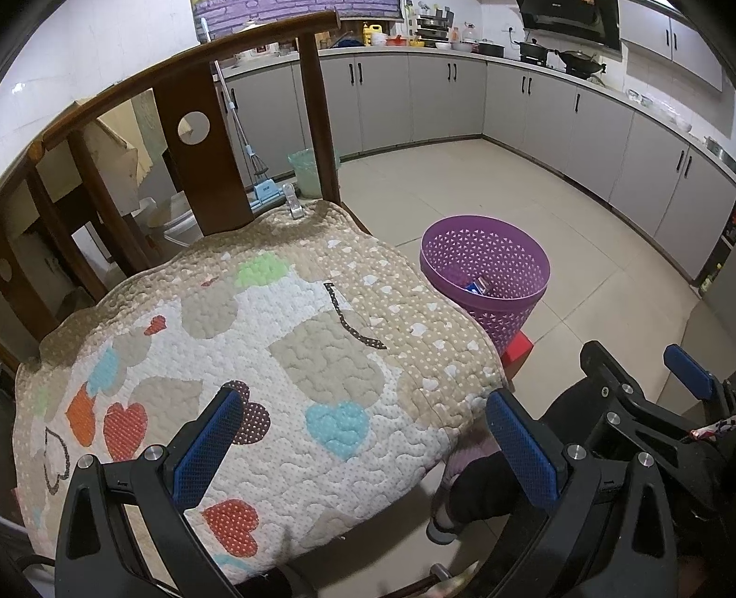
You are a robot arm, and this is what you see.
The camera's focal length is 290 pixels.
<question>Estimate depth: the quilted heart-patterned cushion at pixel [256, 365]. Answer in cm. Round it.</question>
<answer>29</answer>
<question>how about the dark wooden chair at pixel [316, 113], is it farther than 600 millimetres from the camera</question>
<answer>Nope.</answer>
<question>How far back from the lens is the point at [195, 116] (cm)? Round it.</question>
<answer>108</answer>
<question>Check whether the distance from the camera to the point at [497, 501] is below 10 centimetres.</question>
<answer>Nope.</answer>
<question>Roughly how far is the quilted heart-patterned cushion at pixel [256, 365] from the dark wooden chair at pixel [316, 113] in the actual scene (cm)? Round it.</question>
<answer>36</answer>
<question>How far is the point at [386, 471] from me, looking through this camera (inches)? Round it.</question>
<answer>9</answer>
